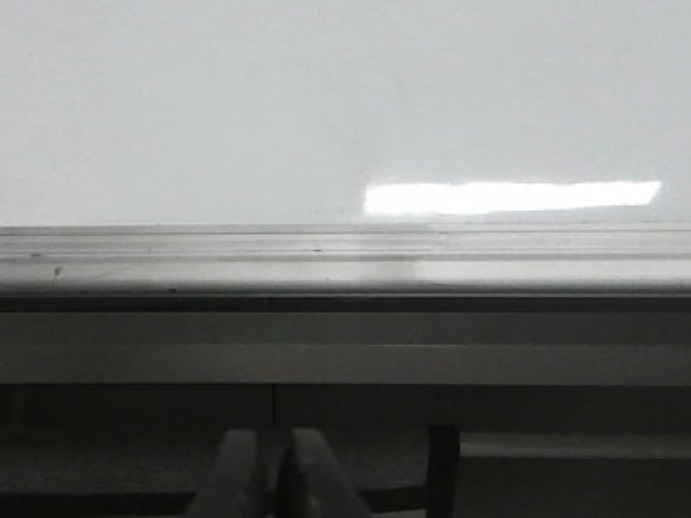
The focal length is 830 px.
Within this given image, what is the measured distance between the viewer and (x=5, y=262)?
0.241 meters

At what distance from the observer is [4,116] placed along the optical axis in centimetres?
24.2

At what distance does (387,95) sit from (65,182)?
0.324 ft

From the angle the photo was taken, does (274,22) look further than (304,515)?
Yes

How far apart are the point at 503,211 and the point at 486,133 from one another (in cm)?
2.3

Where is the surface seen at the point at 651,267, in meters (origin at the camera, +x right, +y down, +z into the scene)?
(0.086, 0.002, 0.247)

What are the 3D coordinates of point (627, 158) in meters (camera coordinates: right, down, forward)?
(0.080, -0.029, 0.247)

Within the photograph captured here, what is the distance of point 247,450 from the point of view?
10.3 centimetres

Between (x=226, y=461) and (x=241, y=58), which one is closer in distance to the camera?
(x=226, y=461)

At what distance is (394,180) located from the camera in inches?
9.69

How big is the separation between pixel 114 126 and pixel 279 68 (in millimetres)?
52

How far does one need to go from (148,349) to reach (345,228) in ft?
0.235

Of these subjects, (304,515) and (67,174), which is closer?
(304,515)

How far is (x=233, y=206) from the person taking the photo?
0.804ft

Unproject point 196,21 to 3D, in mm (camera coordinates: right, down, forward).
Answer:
(-44, -70, 244)

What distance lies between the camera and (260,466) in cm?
9.9

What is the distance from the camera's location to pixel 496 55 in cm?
24.6

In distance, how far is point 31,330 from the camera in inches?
9.80

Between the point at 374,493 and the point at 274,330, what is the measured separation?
0.113m

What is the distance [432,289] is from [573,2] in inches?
3.58

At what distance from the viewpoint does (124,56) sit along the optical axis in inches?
9.58
